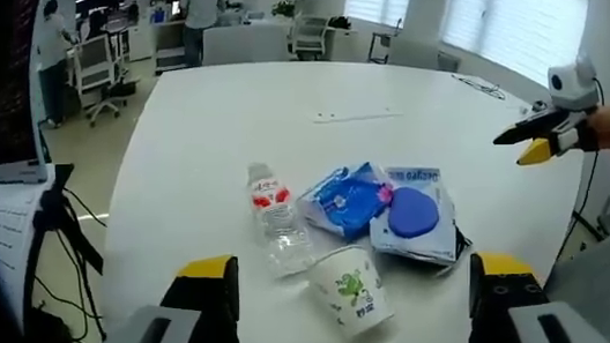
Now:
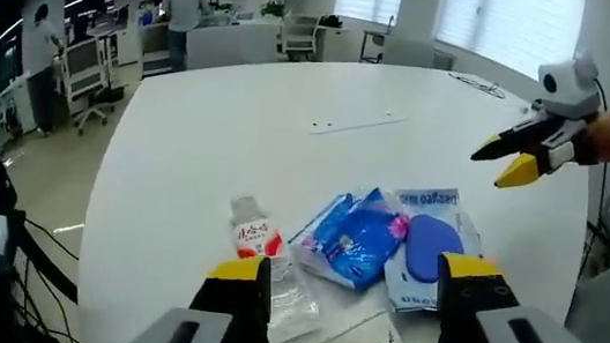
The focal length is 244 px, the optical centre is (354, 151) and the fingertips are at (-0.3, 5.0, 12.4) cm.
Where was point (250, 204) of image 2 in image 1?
[263, 169]
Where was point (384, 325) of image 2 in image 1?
[360, 255]
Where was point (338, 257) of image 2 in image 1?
[333, 212]
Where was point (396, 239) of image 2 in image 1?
[382, 203]
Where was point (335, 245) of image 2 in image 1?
[331, 202]
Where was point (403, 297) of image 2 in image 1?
[382, 243]
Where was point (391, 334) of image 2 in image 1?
[367, 263]
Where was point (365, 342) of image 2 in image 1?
[345, 266]
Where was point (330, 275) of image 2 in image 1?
[326, 225]
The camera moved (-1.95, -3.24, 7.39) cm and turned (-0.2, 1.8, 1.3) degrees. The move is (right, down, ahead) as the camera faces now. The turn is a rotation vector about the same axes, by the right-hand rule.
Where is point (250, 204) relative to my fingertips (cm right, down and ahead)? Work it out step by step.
In image 1: (263, 169)
Lens distortion: too large to triangulate
Estimated depth ≈ 25.0 cm
Right of the camera ≈ -11.6 cm
Down from the camera ≈ 6.0 cm
From the fingertips = (right, down, depth) - fingertips = (-11.6, 6.0, 25.0) - (-0.3, 5.0, 12.4) = (-11.3, 1.0, 12.6) cm
Between the fingers? no
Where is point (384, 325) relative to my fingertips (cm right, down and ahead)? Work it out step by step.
In image 1: (360, 255)
Lens distortion: too large to triangulate
Estimated depth ≈ 15.4 cm
Right of the camera ≈ 2.3 cm
Down from the camera ≈ 13.6 cm
From the fingertips = (right, down, depth) - fingertips = (2.3, 13.6, 15.4) - (-0.3, 5.0, 12.4) = (2.6, 8.6, 3.0) cm
Between the fingers? no
